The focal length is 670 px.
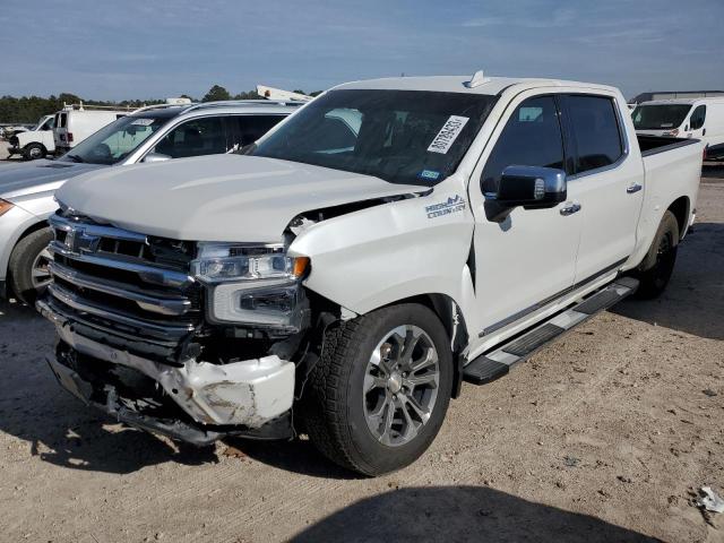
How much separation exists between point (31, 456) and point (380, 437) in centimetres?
189

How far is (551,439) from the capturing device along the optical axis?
12.5ft

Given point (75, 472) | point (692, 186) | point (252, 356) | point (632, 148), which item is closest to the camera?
point (252, 356)

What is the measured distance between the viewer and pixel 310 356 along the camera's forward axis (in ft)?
9.55

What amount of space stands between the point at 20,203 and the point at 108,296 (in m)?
3.28

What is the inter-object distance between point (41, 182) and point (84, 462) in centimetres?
333

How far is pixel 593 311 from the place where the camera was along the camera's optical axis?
16.0 feet

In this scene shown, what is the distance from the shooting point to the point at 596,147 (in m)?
4.90

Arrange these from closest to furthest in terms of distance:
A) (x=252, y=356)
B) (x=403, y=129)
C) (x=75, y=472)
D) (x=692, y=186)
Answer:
(x=252, y=356) → (x=75, y=472) → (x=403, y=129) → (x=692, y=186)

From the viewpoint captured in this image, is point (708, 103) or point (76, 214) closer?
point (76, 214)

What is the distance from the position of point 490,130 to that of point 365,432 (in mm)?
1829

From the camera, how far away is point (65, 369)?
3.22 metres

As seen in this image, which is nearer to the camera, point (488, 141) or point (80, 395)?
point (80, 395)

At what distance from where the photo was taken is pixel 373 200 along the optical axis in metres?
3.22

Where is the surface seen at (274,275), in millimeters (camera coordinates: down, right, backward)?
(16, -359, -2756)

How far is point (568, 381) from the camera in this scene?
462 centimetres

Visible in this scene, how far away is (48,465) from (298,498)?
1363 millimetres

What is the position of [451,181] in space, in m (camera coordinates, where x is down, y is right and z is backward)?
(-0.47, 0.47, -3.54)

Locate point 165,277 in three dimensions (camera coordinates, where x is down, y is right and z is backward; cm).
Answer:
(3, -81, -278)

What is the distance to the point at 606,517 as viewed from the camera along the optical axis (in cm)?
311

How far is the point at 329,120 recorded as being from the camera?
4.48m

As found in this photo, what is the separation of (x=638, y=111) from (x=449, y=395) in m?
20.6
